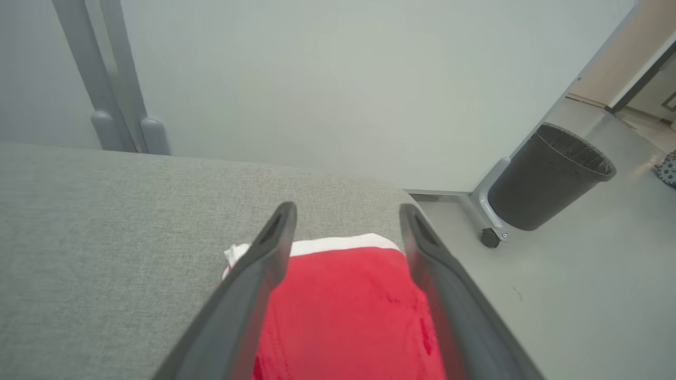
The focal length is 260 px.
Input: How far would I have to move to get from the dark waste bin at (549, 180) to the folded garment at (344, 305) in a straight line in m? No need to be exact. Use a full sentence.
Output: The estimated distance from the folded garment at (344, 305) to the dark waste bin at (549, 180) is 0.90 metres.
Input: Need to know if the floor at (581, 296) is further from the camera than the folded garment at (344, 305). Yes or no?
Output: yes
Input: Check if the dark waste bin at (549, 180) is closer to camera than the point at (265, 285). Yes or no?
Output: no
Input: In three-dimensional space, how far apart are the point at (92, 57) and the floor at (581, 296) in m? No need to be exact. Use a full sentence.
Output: The estimated distance from the floor at (581, 296) to the point at (92, 57) is 1.30 metres.
